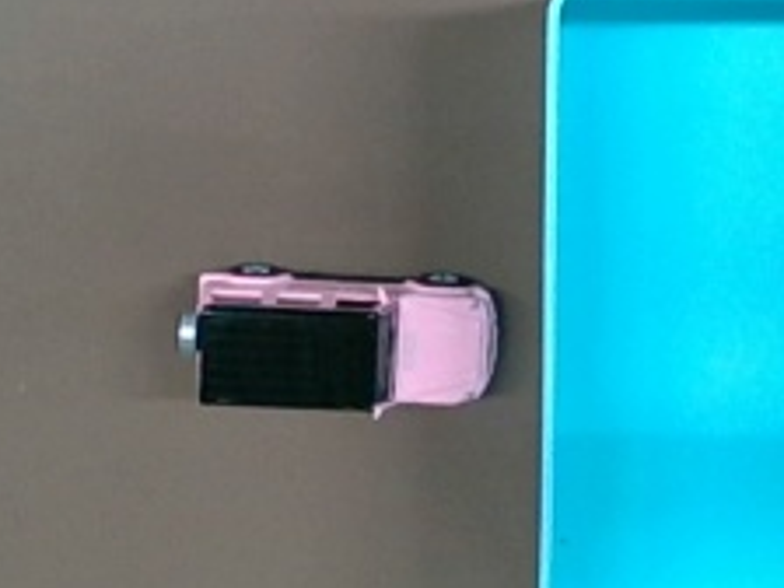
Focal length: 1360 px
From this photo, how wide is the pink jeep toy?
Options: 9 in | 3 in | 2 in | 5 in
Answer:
2 in
